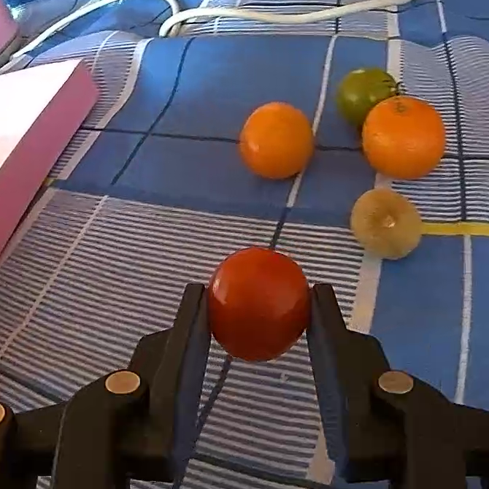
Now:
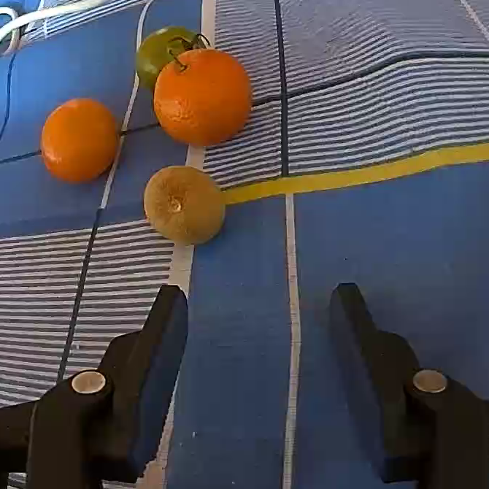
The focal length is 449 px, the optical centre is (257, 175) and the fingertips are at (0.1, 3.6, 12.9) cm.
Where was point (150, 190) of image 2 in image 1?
[364, 203]
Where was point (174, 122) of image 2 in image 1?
[381, 152]
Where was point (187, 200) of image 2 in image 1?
[400, 220]
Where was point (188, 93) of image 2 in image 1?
[402, 131]
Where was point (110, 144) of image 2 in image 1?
[307, 153]
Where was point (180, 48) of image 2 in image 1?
[389, 91]
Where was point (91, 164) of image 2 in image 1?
[289, 165]
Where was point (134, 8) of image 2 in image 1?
[312, 36]
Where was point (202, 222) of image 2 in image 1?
[405, 241]
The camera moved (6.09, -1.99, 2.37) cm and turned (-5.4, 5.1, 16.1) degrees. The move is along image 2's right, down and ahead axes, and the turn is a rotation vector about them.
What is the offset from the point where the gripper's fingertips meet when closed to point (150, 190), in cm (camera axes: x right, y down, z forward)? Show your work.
In image 1: (364, 203)
Lens distortion: small
Without the rotation = (364, 203) rotated by (5.4, -5.1, -16.1) degrees = (321, 136)
Shift in x = 321 − 150 = 171 px
Pixels from centre = 321 − 257 = 64 px
Depth = (focal length × move right − pixels from centre × move ahead) ÷ shift = (449 × 6.09 − 64 × 2.37) ÷ 171 = (2734.41 − 151.68) ÷ 171 = 2582.73 ÷ 171 = 15.1 cm
Right of the camera = (x − centre x) × depth ÷ focal length = (150 − 257) × 15.1 ÷ 449 = -3.6 cm
Down from the camera = (y − centre y) × depth ÷ focal length = (190 − 175) × 15.1 ÷ 449 = 0.5 cm
Offset = (right, down, depth) − fingertips = (-3.6, 0.5, 15.1) − (0.1, 3.6, 12.9) = (-3.7, -3.1, 2.2) cm
Between the fingers? no
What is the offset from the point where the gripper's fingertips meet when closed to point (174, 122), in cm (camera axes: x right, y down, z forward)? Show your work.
In image 1: (381, 152)
Lens distortion: small
Without the rotation = (381, 152) rotated by (5.4, -5.1, -16.1) degrees = (324, 83)
Shift in x = 324 − 174 = 150 px
Pixels from centre = 324 − 257 = 67 px
Depth = (focal length × move right − pixels from centre × move ahead) ÷ shift = (449 × 6.09 − 67 × 2.37) ÷ 150 = (2734.41 − 158.79) ÷ 150 = 2575.62 ÷ 150 = 17.2 cm
Right of the camera = (x − centre x) × depth ÷ focal length = (174 − 257) × 17.2 ÷ 449 = -3.2 cm
Down from the camera = (y − centre y) × depth ÷ focal length = (122 − 175) × 17.2 ÷ 449 = -2.0 cm
Offset = (right, down, depth) − fingertips = (-3.2, -2.0, 17.2) − (0.1, 3.6, 12.9) = (-3.3, -5.6, 4.3) cm
Between the fingers? no
